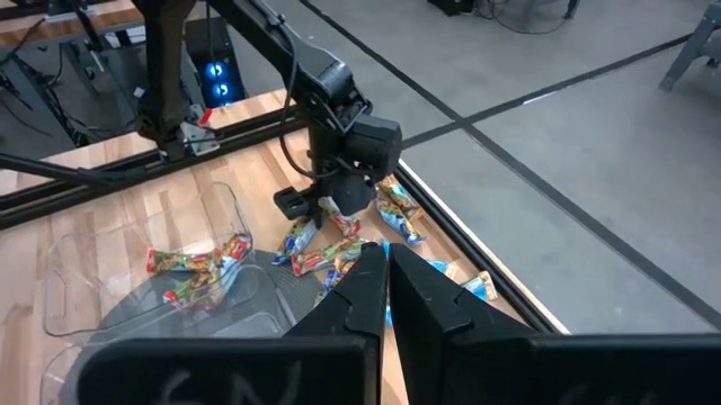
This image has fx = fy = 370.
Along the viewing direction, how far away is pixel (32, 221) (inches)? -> 26.3 inches
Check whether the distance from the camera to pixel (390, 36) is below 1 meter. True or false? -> False
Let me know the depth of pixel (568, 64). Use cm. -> 276.2 centimeters
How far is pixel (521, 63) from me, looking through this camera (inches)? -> 110.0 inches
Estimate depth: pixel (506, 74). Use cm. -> 267.6 centimeters
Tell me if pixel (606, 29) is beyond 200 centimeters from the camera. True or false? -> True
